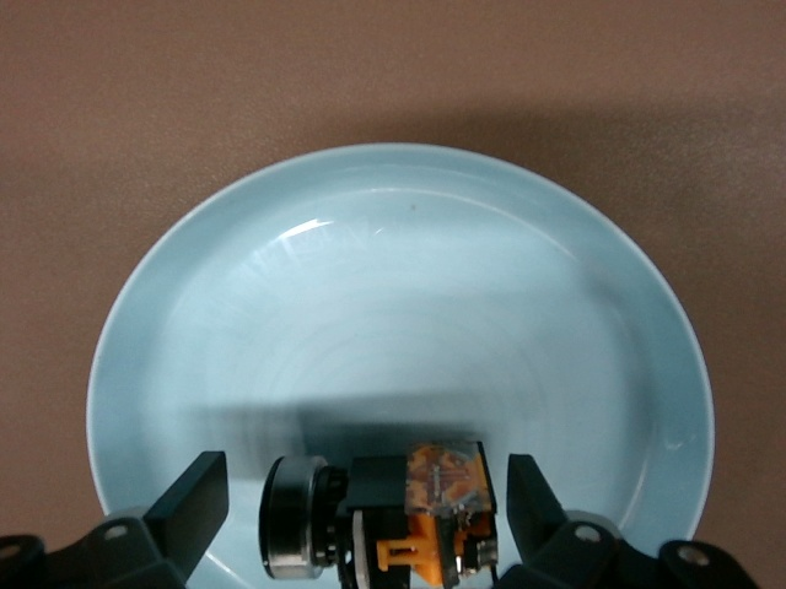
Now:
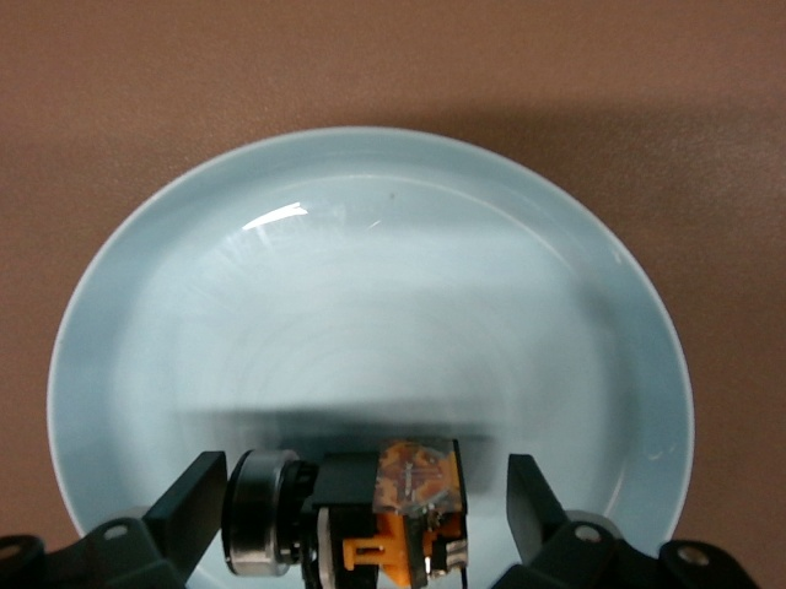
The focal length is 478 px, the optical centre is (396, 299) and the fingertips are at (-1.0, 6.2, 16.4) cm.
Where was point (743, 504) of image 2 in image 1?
[765, 497]
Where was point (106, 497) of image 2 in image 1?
[140, 497]
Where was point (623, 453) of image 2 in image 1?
[644, 444]
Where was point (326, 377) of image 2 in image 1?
[351, 381]
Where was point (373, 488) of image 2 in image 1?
[404, 490]
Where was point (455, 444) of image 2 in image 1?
[479, 446]
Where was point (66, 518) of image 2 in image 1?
[101, 515]
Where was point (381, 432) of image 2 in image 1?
[406, 433]
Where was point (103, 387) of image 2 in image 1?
[140, 397]
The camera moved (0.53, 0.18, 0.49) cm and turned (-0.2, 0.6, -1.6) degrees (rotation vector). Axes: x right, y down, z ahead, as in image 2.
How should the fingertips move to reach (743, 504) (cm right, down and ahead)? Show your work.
Match in image 1: (765, 497)
Lens distortion: small
With the camera's turn undone = (765, 497) rotated by (0.2, -0.6, 1.6) degrees = (751, 504)
Disparity in x = 751 - 743 = 8 px, too small to triangulate
Estimated depth ≈ 15.9 cm
Right of the camera ≈ 11.7 cm
Down from the camera ≈ 6.9 cm
Offset = (right, down, depth) - fingertips = (11.7, 6.9, 15.9) - (-1.0, 6.2, 16.4) = (12.7, 0.7, -0.5) cm
Would the fingertips close on that exact spot? no
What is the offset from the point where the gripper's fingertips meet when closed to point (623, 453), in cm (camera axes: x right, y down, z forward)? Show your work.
Match in image 1: (644, 444)
Lens distortion: small
With the camera's turn undone = (644, 444) rotated by (0.2, -0.6, 1.6) degrees = (633, 448)
Disparity in x = 633 - 623 = 10 px
Pixels from centre = 633 - 396 = 237 px
Depth = (focal length * move right - pixels from centre * move ahead) / disparity = (478 * 0.53 - 237 * 0.49) / 10 = (253.34 - 116.13) / 10 = 137.21 / 10 = 13.7 cm
Right of the camera = (x - centre x) * depth / focal length = (623 - 396) * 13.7 / 478 = 6.5 cm
Down from the camera = (y - centre y) * depth / focal length = (453 - 299) * 13.7 / 478 = 4.4 cm
Offset = (right, down, depth) - fingertips = (6.5, 4.4, 13.7) - (-1.0, 6.2, 16.4) = (7.5, -1.8, -2.7) cm
Would the fingertips close on that exact spot? no
